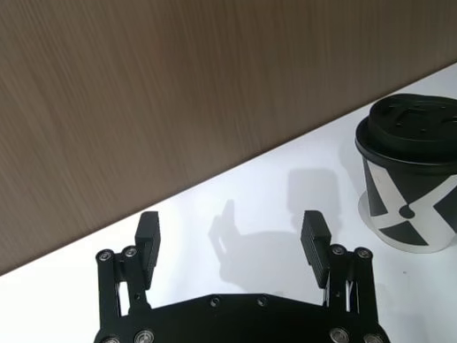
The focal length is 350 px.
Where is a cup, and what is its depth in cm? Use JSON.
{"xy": [426, 147], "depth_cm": 21.4}
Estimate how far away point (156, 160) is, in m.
0.386
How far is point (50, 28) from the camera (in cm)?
29.1
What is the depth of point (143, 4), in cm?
31.8
